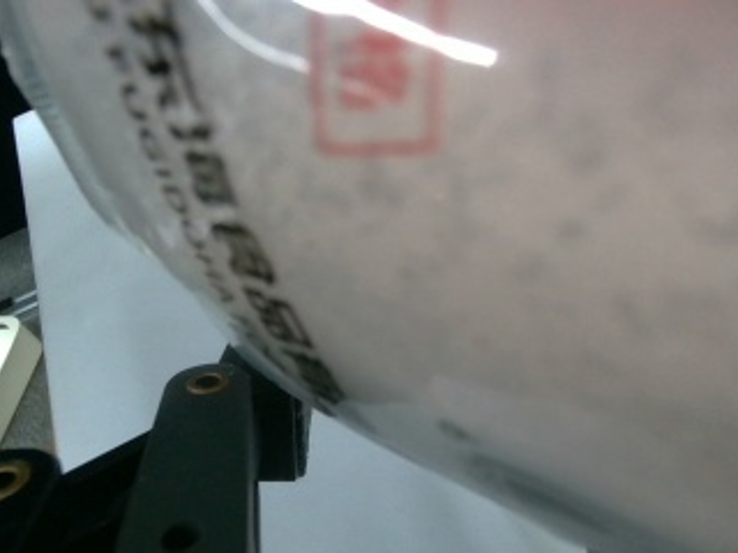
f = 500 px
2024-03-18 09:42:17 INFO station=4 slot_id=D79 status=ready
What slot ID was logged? D79
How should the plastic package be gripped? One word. Gently
Is the surface at (14, 349) more in the foreground than the surface at (476, 51)? no
What's the range from the camera to the surface at (47, 275), in cm? 23.4 centimeters
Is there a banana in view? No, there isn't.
From this vantage point, how far off is the bag located at (561, 231), in cm? 4.5 centimeters
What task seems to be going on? Picking up a plastic package
